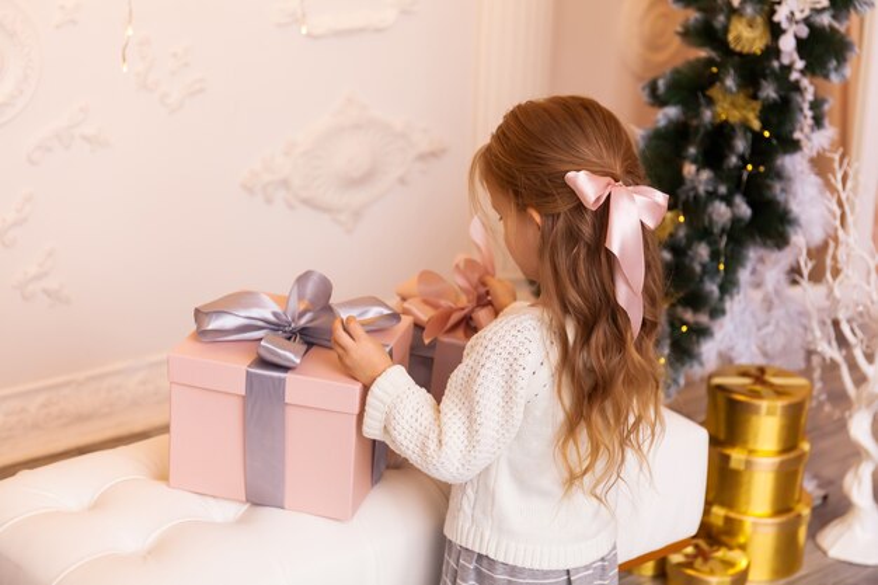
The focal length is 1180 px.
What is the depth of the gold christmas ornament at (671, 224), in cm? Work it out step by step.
Edges: (680, 210), (657, 240)
Real span ≈ 8.9 cm
Span in the image = √((680 - 657)² + (240 - 210)²) = 38 px
Depth = focal length · real span / span in the image = 1180 · 8.9 / 38 = 276.4 cm
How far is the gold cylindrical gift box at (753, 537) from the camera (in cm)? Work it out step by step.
Edges: (701, 533), (807, 533)
Real span ≈ 23.4 cm
Span in the image = 807 - 701 = 106 px
Depth = focal length · real span / span in the image = 1180 · 23.4 / 106 = 260.5 cm
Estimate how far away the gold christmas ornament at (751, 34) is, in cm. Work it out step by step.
Edges: (726, 34), (771, 34)
Real span ≈ 10.2 cm
Span in the image = 771 - 726 = 45 px
Depth = focal length · real span / span in the image = 1180 · 10.2 / 45 = 267.5 cm
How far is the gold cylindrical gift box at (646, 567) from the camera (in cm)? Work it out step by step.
Edges: (631, 572), (664, 562)
Real span ≈ 7.7 cm
Span in the image = √((664 - 631)² + (572 - 562)²) = 34 px
Depth = focal length · real span / span in the image = 1180 · 7.7 / 34 = 267.2 cm
